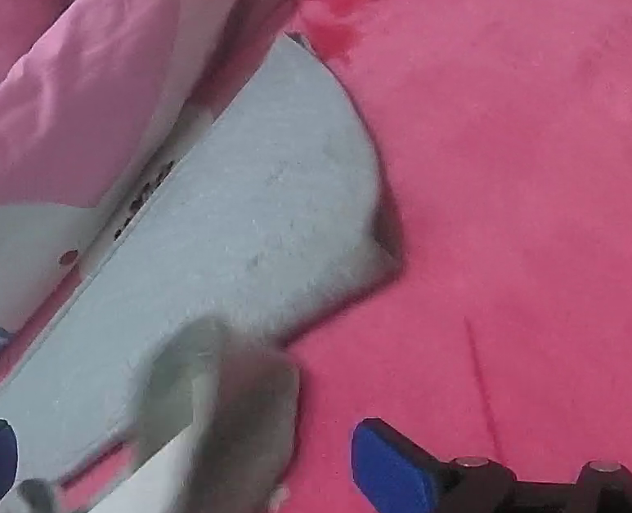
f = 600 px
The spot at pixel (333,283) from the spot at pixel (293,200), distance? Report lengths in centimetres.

I'd say 9.2 cm.

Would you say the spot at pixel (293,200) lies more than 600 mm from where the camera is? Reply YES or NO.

NO

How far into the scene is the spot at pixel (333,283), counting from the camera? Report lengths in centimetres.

Roughly 25.0 cm from the viewpoint.

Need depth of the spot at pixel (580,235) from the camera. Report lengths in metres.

Estimated at 0.190 m.

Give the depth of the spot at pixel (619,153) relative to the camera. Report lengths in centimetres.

The depth is 19.3 cm.

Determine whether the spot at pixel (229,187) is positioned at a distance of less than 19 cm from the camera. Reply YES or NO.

NO

